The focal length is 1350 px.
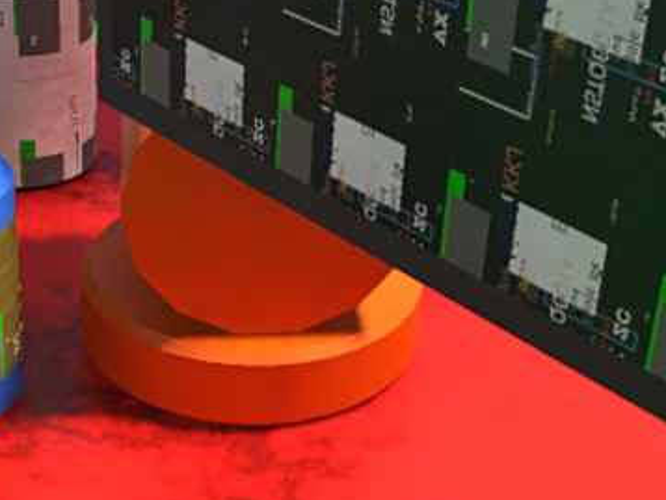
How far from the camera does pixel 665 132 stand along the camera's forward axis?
0.929 ft

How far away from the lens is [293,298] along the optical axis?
510 millimetres

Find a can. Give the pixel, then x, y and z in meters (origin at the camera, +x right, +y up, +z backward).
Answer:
[23,52], at (-0.146, 0.093, -0.637)

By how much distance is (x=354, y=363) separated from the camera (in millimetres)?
524

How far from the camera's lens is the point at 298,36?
36.1cm

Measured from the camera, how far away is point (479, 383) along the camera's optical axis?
56.0 centimetres

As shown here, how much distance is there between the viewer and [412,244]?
354mm

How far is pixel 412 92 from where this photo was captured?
0.335 meters

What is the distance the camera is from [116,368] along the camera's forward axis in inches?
21.04
